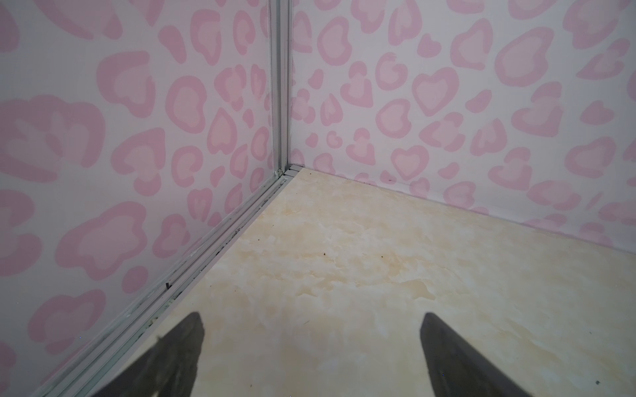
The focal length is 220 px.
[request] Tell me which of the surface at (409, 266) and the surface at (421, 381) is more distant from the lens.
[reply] surface at (409, 266)
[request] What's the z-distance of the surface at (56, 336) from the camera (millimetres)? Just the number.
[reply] 233
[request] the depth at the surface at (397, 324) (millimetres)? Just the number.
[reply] 257
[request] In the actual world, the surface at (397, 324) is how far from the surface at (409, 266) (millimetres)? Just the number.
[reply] 91
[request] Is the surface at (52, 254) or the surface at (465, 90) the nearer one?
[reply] surface at (52, 254)
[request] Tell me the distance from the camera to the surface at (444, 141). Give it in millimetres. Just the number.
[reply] 432
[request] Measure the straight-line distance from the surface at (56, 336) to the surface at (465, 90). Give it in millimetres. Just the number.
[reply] 636
